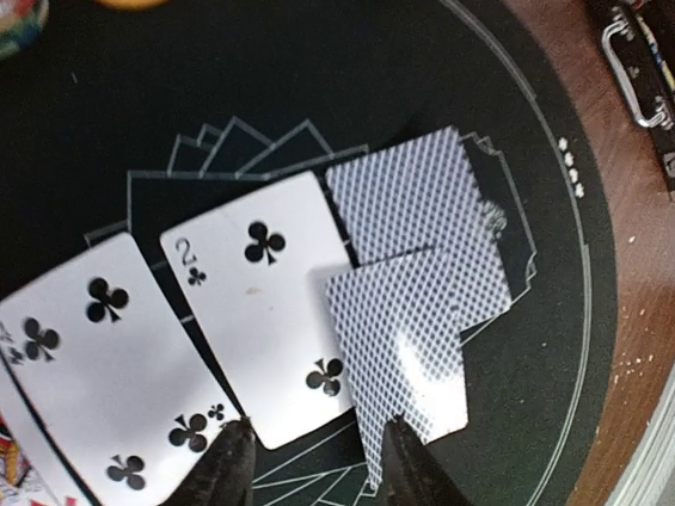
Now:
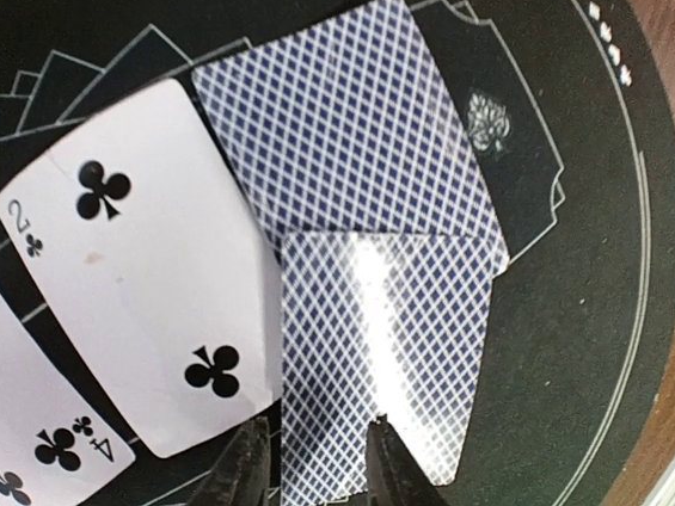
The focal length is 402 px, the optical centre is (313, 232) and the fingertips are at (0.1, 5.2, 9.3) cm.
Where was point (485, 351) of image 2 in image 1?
[483, 371]
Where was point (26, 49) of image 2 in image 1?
[212, 108]
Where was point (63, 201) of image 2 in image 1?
[233, 247]
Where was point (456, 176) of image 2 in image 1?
[480, 248]
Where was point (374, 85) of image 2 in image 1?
[434, 188]
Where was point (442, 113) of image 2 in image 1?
[475, 208]
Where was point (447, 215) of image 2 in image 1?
[473, 273]
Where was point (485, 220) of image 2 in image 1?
[497, 277]
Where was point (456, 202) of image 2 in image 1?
[479, 265]
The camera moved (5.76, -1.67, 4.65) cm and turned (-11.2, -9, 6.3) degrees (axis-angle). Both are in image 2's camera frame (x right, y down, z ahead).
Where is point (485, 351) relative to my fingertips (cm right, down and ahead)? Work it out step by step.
Match in image 1: (483, 371)
Lens distortion: too large to triangulate
Depth ≈ 12.0 cm
Right of the camera ≈ 5.6 cm
Down from the camera ≈ 3.9 cm
Offset = (right, down, depth) − fingertips = (5.6, 3.9, 12.0) − (0.1, 5.2, 9.3) = (5.5, -1.3, 2.7) cm
Would closing now pinch that exact spot? no
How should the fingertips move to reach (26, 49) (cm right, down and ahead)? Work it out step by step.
Match in image 1: (212, 108)
Lens distortion: too large to triangulate
Depth ≈ 8.4 cm
Right of the camera ≈ -7.9 cm
Down from the camera ≈ -5.1 cm
Offset = (right, down, depth) − fingertips = (-7.9, -5.1, 8.4) − (0.1, 5.2, 9.3) = (-8.0, -10.3, -0.9) cm
Would closing now pinch that exact spot? no
